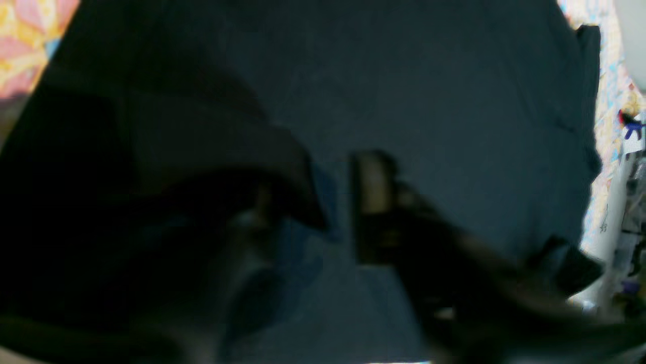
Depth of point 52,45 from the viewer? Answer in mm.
around 85 millimetres
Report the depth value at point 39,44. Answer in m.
around 0.083 metres
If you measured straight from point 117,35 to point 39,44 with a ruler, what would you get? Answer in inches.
around 0.9 inches
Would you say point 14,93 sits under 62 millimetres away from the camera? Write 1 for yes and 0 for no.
0
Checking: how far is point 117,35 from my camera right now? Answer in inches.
around 3.5 inches
